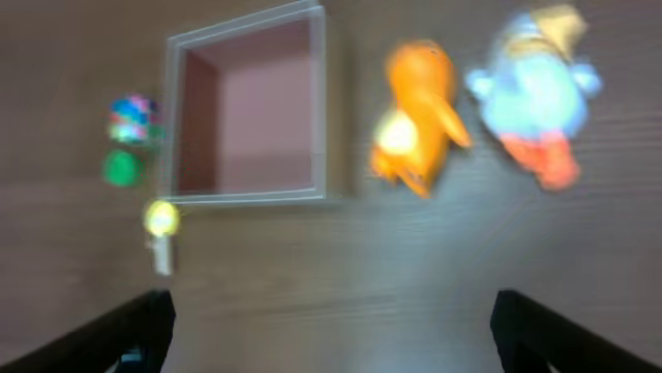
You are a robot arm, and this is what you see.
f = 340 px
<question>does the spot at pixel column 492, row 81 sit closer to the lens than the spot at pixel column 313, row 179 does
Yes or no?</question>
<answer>Yes.</answer>
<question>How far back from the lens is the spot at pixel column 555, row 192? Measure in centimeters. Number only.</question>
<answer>31.1</answer>
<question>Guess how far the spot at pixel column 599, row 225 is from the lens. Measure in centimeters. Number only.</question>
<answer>29.6</answer>
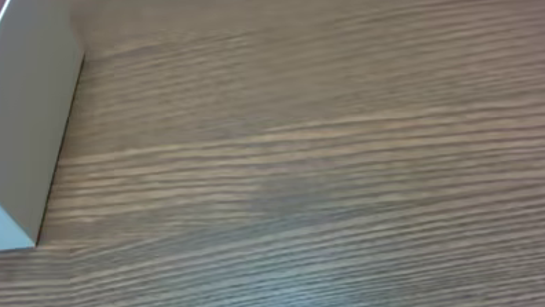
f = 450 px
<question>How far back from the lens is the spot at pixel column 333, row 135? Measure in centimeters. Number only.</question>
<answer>29.4</answer>
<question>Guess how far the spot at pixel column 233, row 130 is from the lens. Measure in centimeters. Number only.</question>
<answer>30.3</answer>
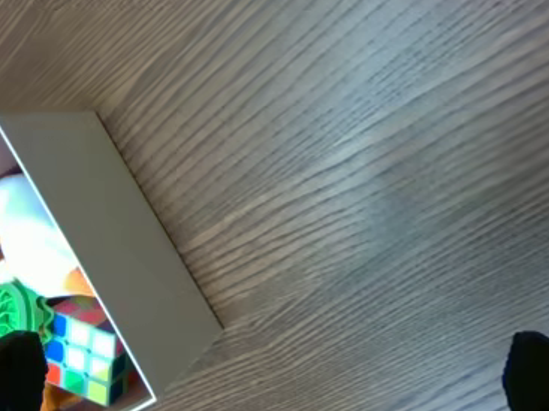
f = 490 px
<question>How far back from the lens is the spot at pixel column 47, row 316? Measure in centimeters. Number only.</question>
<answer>32.9</answer>
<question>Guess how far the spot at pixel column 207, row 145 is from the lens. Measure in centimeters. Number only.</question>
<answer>33.5</answer>
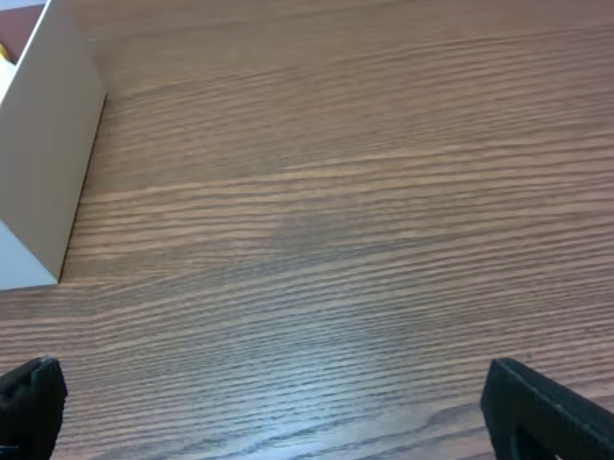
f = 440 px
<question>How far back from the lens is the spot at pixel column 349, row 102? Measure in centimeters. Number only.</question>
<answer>33.8</answer>
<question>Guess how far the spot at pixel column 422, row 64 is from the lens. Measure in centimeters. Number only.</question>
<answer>36.4</answer>
